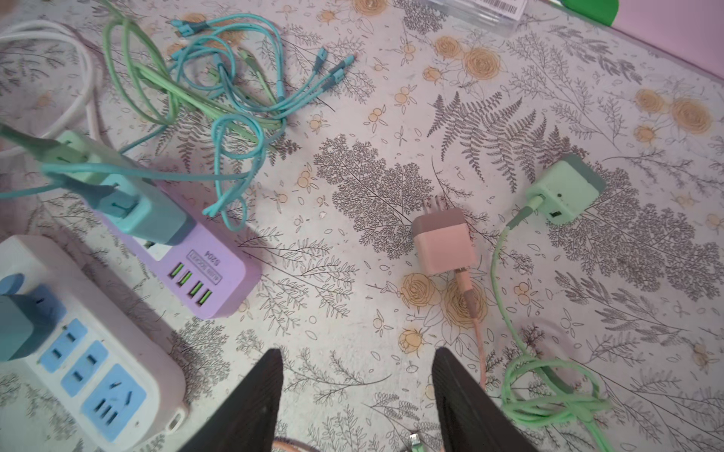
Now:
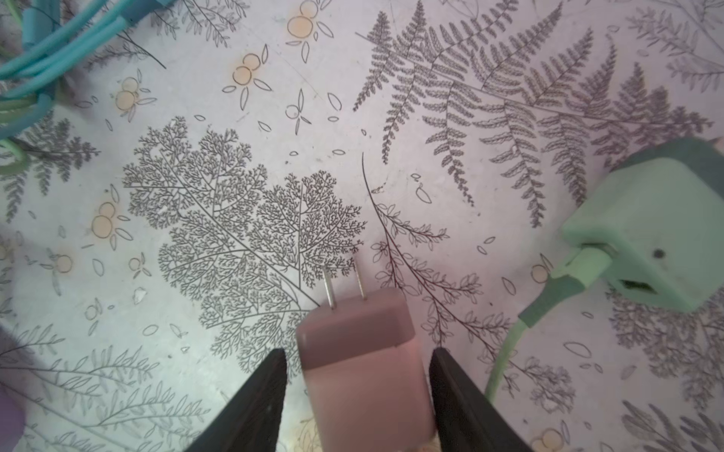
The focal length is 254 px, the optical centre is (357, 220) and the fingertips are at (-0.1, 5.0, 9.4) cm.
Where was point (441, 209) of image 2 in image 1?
[469, 183]
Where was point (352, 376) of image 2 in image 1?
[440, 235]
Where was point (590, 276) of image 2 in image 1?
[535, 205]
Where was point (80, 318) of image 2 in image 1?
[291, 224]
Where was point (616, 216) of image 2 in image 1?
[544, 182]
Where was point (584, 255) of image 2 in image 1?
[532, 199]
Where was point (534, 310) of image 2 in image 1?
[513, 222]
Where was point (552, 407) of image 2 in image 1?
[523, 272]
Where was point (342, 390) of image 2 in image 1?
[436, 240]
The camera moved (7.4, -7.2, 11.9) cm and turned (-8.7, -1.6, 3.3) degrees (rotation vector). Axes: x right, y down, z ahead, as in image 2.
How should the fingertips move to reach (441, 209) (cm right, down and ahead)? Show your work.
In image 1: (469, 183)
Lens distortion: small
With the camera's turn undone = (469, 183) rotated by (8.7, 1.6, -3.3) degrees = (478, 135)
Disparity in y = 135 − 209 = -74 px
Pixels from centre = 135 − 220 = -85 px
Depth = (focal length × move down − pixels from centre × move ahead) / disparity = (254 × (-7.2) − (-85) × 11.9) / (-74) = (-1828.8 − (-1011.5)) / (-74) = -817.3 / (-74) = 11.0 cm
Right of the camera = (x − centre x) × depth / focal length = (441 − 357) × 11.0 / 254 = 3.6 cm
Down from the camera = (y − centre y) × depth / focal length = (209 − 220) × 11.0 / 254 = -0.5 cm
From the fingertips = (right, down, depth) − fingertips = (3.6, -0.5, 11.0) − (-0.1, 5.0, 9.4) = (3.7, -5.5, 1.6) cm
If I closed now, would that point be between the fingertips? no
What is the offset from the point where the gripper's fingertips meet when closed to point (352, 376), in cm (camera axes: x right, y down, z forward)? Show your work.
In image 1: (440, 235)
Lens distortion: small
With the camera's turn undone = (440, 235) rotated by (8.7, 1.6, -3.3) degrees = (448, 191)
Disparity in y = 191 − 376 = -185 px
Pixels from centre = 191 − 220 = -29 px
Depth = (focal length × move down − pixels from centre × move ahead) / disparity = (254 × (-7.2) − (-29) × 11.9) / (-185) = (-1828.8 − (-345.1)) / (-185) = -1483.7 / (-185) = 8.0 cm
Right of the camera ≈ -0.2 cm
Down from the camera ≈ 4.6 cm
From the fingertips = (right, down, depth) − fingertips = (-0.2, 4.6, 8.0) − (-0.1, 5.0, 9.4) = (-0.1, -0.4, -1.4) cm
If I closed now, would that point be between the fingertips? maybe
